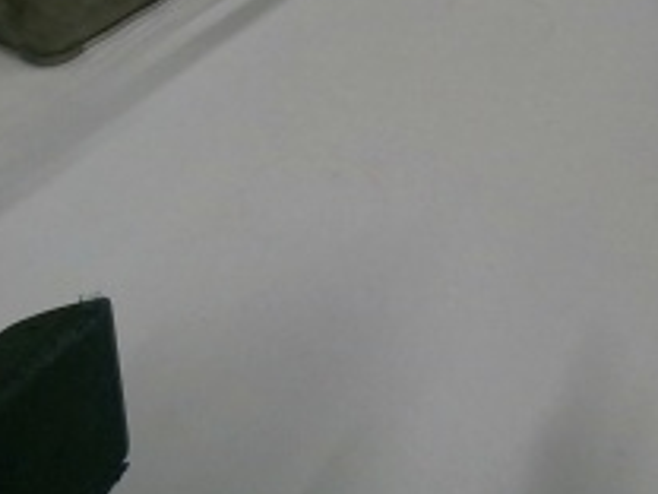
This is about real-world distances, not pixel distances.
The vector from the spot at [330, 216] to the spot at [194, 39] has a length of 9.0 centimetres.
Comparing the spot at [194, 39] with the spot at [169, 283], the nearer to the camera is the spot at [169, 283].
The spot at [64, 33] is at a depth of 21.8 centimetres.
